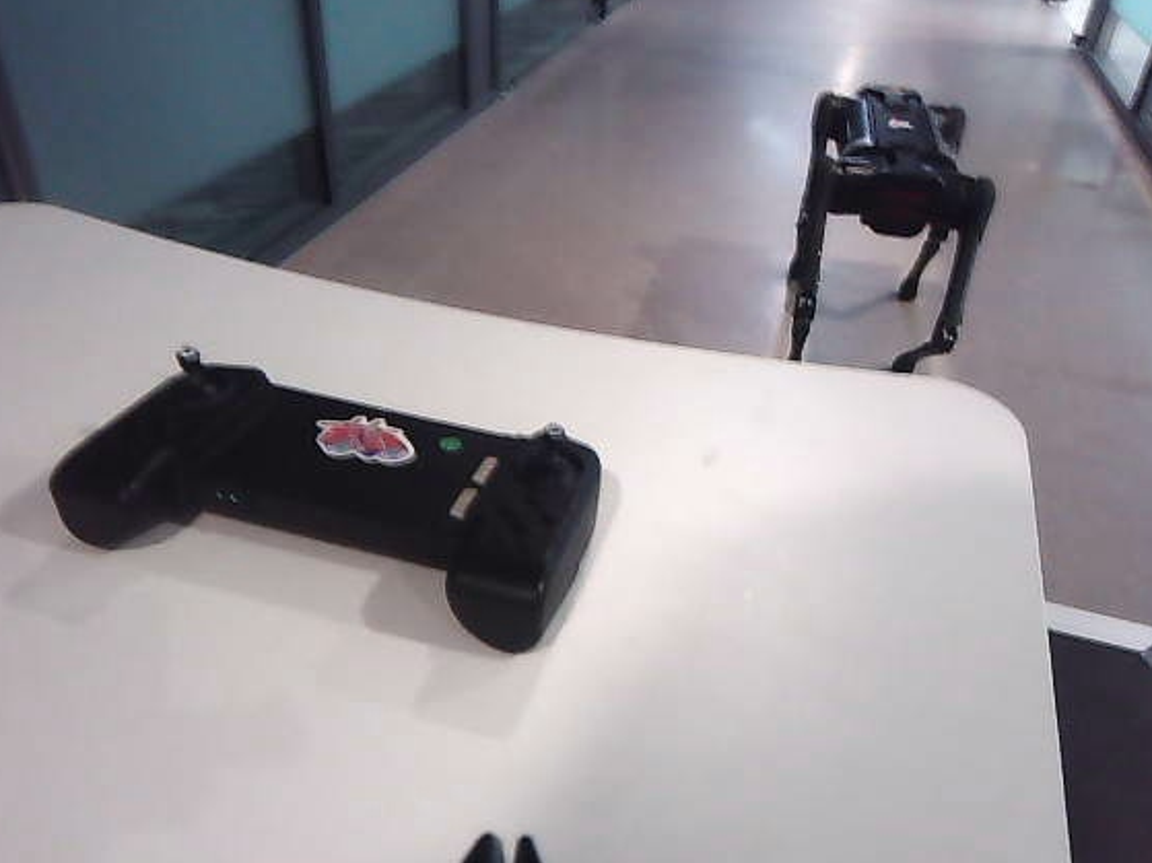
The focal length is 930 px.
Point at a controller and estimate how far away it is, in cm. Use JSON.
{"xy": [334, 485], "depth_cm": 40.0}
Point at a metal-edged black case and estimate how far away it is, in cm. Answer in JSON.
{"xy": [1136, 820], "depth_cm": 54.0}
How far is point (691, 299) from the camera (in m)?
2.16
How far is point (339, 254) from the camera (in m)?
2.26
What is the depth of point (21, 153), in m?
1.44
